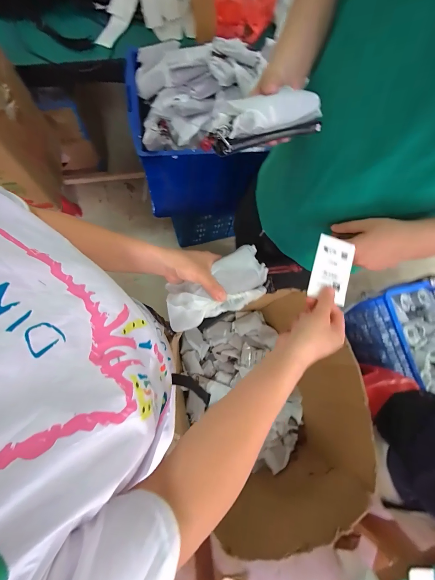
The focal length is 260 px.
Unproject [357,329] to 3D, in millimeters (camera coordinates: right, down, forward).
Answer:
(733, 207, 1355)

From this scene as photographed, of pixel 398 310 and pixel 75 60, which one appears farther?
pixel 398 310

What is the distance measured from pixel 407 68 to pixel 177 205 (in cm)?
74.7

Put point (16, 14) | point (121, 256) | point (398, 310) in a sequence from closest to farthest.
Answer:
1. point (121, 256)
2. point (16, 14)
3. point (398, 310)

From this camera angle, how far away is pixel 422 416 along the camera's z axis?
0.761 meters

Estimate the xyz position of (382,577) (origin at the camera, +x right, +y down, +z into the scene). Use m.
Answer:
(0.392, 0.683, 0.615)

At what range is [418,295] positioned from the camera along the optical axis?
4.411 ft

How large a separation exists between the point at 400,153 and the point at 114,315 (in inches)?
17.86

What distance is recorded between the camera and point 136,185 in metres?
1.487

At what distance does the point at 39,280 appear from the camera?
22.2 centimetres

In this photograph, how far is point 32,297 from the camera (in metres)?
0.211

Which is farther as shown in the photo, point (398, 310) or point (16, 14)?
point (398, 310)

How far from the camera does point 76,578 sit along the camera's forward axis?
0.154 metres

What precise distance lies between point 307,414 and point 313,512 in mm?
355

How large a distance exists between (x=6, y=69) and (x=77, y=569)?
1.057 meters

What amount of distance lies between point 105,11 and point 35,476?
4.417 feet

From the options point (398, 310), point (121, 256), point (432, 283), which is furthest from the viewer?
point (398, 310)

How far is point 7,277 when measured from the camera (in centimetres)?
20.1

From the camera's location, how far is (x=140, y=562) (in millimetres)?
194

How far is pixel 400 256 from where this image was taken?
0.432m

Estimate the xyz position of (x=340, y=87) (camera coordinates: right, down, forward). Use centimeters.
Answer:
(23.9, -39.4, 50.3)

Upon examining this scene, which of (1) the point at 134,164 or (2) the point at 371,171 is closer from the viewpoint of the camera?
(2) the point at 371,171

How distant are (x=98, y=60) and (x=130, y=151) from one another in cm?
43.4
